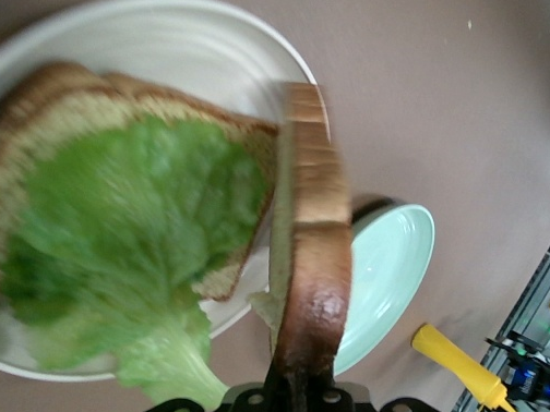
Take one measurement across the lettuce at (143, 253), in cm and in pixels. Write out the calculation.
True size ~ 8.8 cm
Edges: (18, 228), (212, 268)
Apparent size = sqrt((212 - 18)**2 + (268 - 228)**2) = 198 px
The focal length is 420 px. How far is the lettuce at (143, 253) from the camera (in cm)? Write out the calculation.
Depth = focal length * true size / apparent size = 420 * 8.8 / 198 = 18.7 cm
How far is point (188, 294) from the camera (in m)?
0.22
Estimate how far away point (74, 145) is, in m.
0.16
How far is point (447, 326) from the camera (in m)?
0.81
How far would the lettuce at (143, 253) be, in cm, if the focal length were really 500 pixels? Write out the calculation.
Depth = focal length * true size / apparent size = 500 * 8.8 / 198 = 22.2 cm
